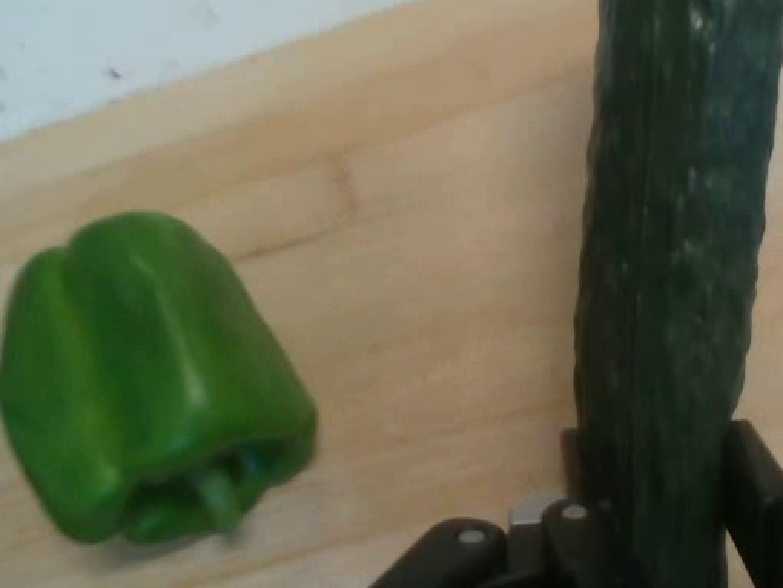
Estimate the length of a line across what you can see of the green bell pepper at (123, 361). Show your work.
True span ≈ 9.0 cm
Edge pixels: (55, 247), (225, 533)
Span in the image = √((225 − 55)² + (533 − 247)²) = 333 px
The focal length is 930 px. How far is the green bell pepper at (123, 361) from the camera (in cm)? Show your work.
Depth = focal length × true span ÷ span in the image = 930 × 9.0 ÷ 333 = 25.1 cm
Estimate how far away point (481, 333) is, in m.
0.277
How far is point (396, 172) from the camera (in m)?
0.294
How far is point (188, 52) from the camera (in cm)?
32.6
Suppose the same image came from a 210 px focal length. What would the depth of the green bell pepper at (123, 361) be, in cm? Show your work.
Depth = focal length × true span ÷ span in the image = 210 × 9.0 ÷ 333 = 5.7 cm
